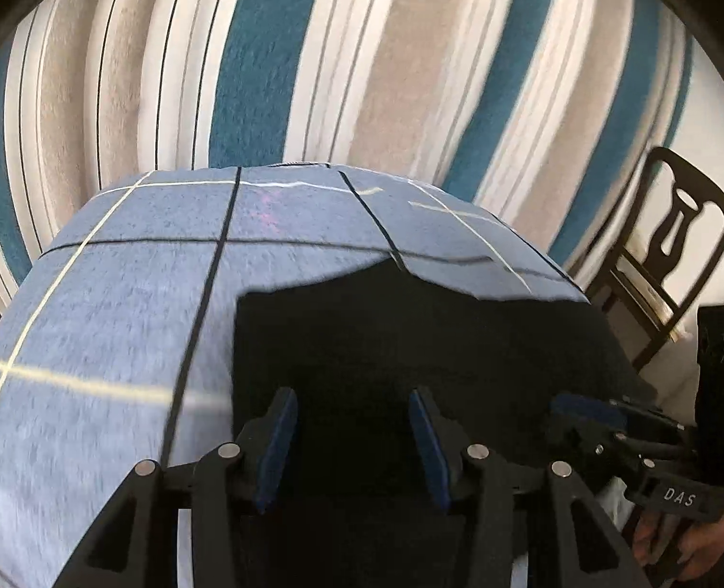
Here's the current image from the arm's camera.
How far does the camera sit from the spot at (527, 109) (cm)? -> 51.5 cm
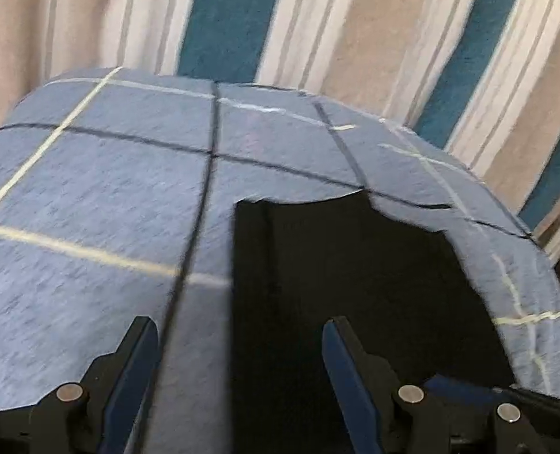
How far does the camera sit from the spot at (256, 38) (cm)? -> 53.0 cm
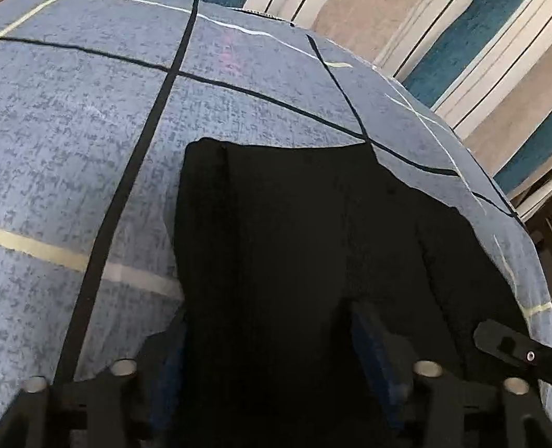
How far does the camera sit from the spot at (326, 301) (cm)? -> 12.3 cm
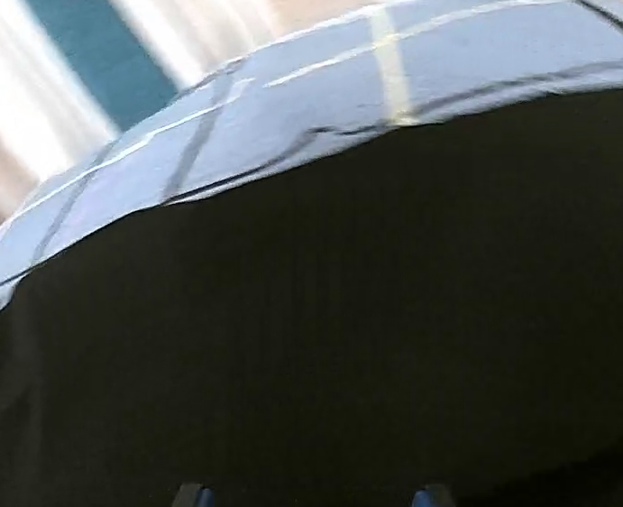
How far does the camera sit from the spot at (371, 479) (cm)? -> 14.9 cm
